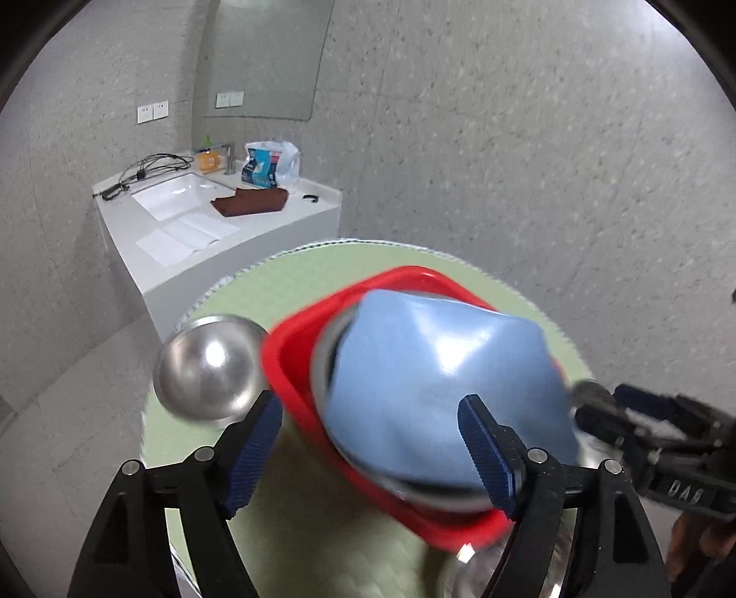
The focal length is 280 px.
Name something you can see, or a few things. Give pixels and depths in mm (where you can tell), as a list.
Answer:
- red tray (299, 368)
- brown cloth (251, 205): 672 mm
- steel dish (322, 368)
- white counter (221, 221): 643 mm
- blue plate (442, 382)

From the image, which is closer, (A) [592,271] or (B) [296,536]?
(B) [296,536]

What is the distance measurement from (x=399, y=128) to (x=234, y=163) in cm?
68.1

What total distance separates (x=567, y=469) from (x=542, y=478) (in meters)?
0.014

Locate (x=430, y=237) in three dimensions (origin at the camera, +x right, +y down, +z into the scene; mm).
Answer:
(127, -208, 633)

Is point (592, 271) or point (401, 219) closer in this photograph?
point (592, 271)

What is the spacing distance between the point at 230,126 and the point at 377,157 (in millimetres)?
672

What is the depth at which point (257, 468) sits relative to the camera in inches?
3.07

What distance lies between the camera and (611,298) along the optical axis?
1.477ft

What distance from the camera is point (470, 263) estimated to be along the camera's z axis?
0.613 metres

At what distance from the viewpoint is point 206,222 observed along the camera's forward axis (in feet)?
2.083

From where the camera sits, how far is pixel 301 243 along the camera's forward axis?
28.19 inches

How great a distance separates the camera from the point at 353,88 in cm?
50.6

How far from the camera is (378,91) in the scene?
48.6cm

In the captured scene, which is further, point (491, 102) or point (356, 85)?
point (356, 85)

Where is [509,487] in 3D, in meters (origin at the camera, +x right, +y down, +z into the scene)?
(0.037, 0.045, 0.064)

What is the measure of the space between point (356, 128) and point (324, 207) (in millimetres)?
234

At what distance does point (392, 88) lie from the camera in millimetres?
468
